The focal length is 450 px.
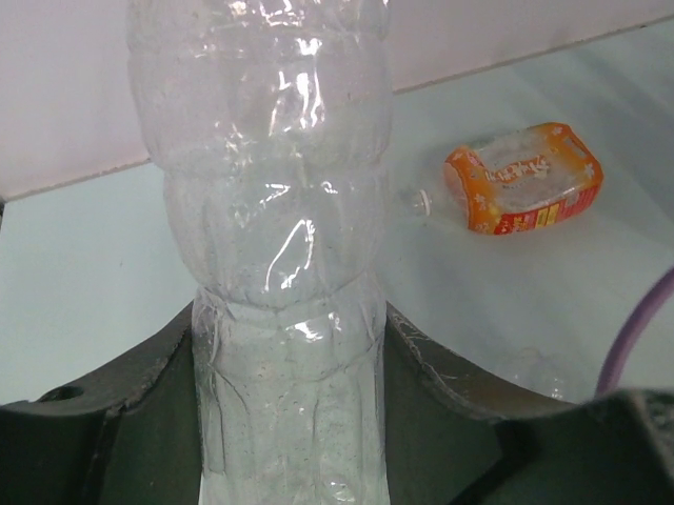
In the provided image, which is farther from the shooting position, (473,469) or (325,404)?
(325,404)

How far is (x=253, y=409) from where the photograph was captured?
3.89 inches

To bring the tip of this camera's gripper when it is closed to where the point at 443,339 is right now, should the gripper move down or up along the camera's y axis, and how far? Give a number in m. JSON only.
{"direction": "down", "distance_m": 0.067}

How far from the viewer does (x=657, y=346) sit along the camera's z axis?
0.435 metres

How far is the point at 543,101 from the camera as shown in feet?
2.165

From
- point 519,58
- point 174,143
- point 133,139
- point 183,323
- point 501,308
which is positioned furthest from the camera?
point 519,58

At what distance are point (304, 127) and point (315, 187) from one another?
0.038ft

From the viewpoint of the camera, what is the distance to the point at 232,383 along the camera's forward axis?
98 mm

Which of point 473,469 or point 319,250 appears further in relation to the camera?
point 319,250

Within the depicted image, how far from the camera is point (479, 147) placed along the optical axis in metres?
0.538

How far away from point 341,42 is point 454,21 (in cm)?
66.5

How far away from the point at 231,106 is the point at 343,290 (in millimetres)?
44

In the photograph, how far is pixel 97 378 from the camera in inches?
3.28

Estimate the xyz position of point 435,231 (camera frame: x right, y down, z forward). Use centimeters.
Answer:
(11.2, -2.4, 53.1)

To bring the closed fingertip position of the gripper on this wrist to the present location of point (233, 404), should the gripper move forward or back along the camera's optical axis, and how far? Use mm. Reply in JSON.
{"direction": "back", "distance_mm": 49}

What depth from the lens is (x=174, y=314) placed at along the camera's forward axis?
484 mm

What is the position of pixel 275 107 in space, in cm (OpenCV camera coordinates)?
(-1.2, -2.7, 8.4)

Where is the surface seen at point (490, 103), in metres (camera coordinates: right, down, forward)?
(0.219, -0.215, 0.668)

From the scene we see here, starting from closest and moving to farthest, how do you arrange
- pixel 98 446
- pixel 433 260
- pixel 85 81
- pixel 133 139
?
pixel 98 446 < pixel 433 260 < pixel 85 81 < pixel 133 139

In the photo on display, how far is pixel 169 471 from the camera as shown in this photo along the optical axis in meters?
0.092

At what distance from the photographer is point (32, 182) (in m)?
0.624

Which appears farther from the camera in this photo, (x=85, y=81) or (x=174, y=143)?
(x=85, y=81)

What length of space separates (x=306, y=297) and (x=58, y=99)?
61.3 centimetres

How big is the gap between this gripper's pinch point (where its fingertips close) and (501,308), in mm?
366

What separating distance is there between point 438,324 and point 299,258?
0.391 metres

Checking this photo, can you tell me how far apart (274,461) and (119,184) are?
61.0 centimetres

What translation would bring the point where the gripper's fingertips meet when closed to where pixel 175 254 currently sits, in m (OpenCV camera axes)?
(-0.183, -0.016, 0.385)
